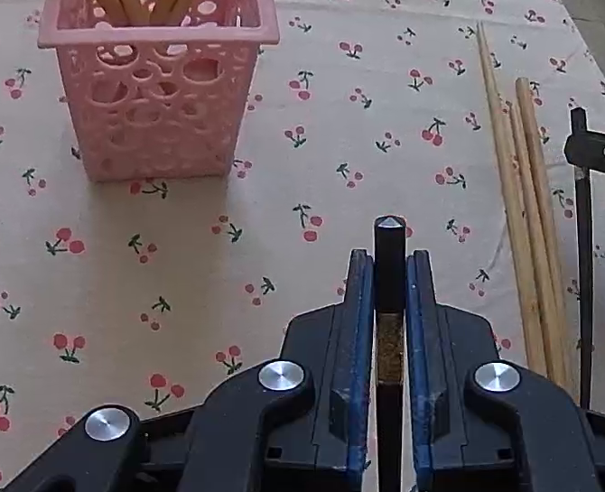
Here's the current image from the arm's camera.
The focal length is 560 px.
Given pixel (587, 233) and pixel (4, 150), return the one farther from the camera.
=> pixel (587, 233)
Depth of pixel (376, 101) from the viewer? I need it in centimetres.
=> 29.2
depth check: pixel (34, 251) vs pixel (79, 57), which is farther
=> pixel (34, 251)
